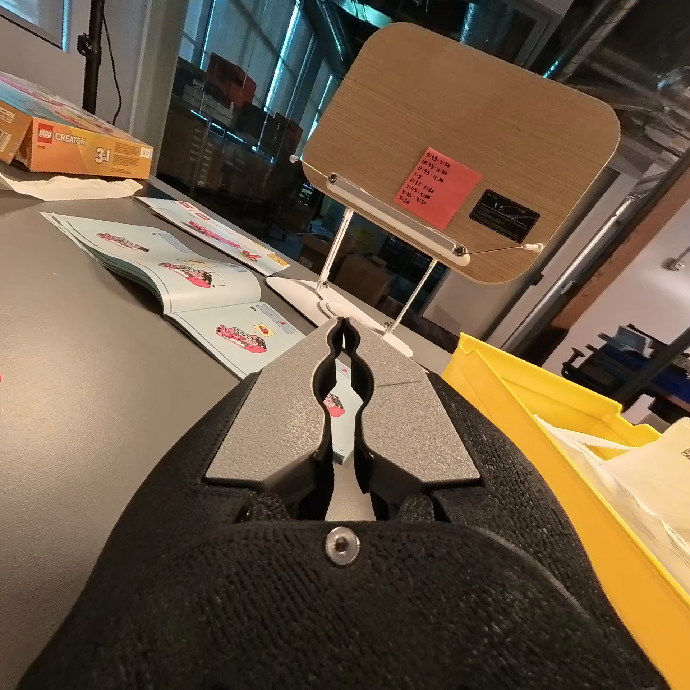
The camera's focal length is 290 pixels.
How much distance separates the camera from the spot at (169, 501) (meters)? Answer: roughly 0.061 m
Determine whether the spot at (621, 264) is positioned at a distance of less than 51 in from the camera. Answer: no
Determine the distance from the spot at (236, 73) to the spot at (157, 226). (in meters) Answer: roughly 4.058 m
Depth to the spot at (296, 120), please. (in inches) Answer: roughly 194.1 in
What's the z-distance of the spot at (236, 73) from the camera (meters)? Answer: roughly 3.181 m
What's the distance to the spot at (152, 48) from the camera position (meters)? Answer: roughly 2.478 m
